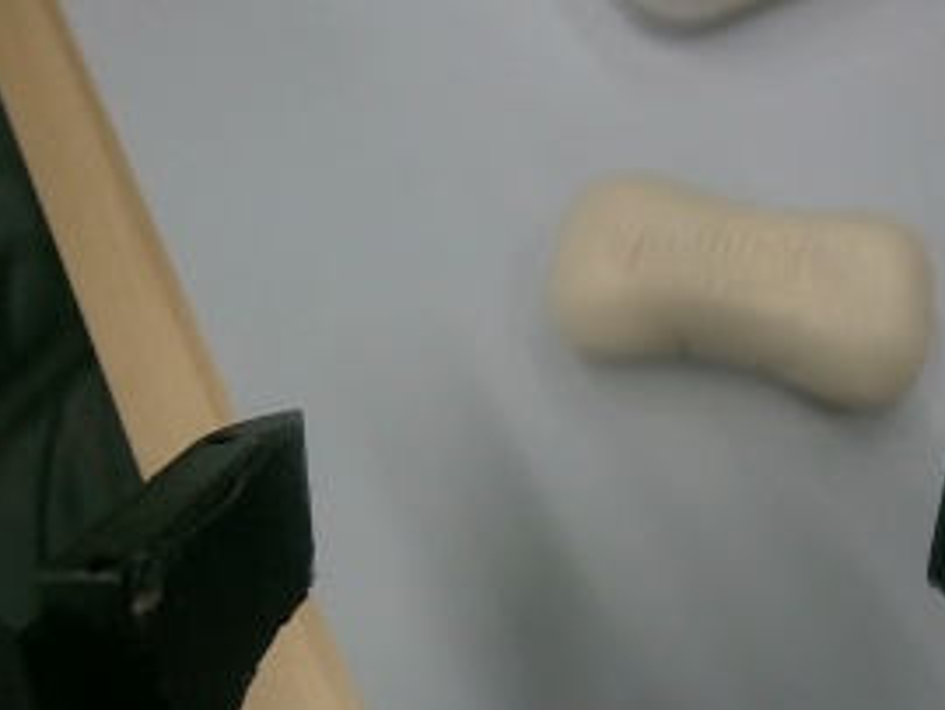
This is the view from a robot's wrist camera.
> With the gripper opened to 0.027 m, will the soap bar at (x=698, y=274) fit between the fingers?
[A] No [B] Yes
[A]
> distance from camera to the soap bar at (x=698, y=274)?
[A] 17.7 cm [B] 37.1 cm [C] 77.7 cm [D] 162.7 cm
[A]
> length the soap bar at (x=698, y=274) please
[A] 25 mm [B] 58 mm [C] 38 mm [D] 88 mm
[D]
